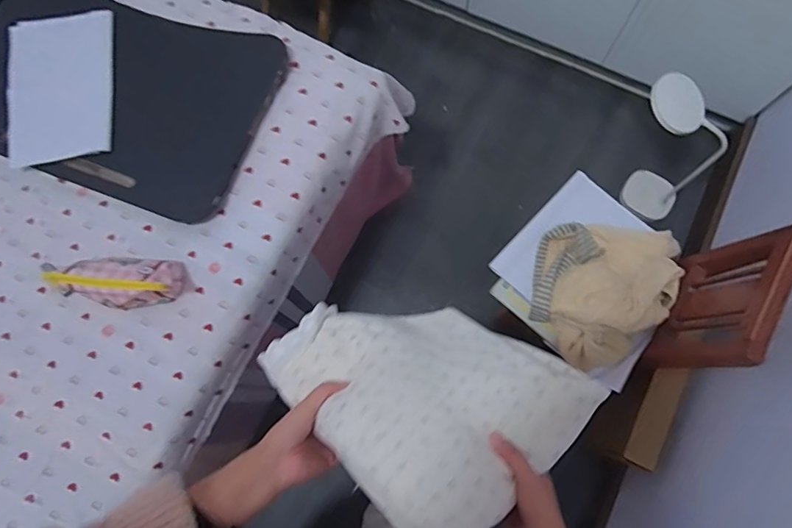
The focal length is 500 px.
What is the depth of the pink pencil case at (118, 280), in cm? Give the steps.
Edge pixels: (46, 281), (192, 282)
Physical size ≈ 24.0 cm
Apparent size = √((192 - 46)² + (282 - 281)²) = 146 px
Distance = focal length · physical size / apparent size = 500 · 24.0 / 146 = 82.2 cm
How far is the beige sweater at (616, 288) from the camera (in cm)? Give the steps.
Edge pixels: (531, 295), (677, 295)
Physical size ≈ 29.4 cm
Apparent size = 677 - 531 = 146 px
Distance = focal length · physical size / apparent size = 500 · 29.4 / 146 = 100.7 cm
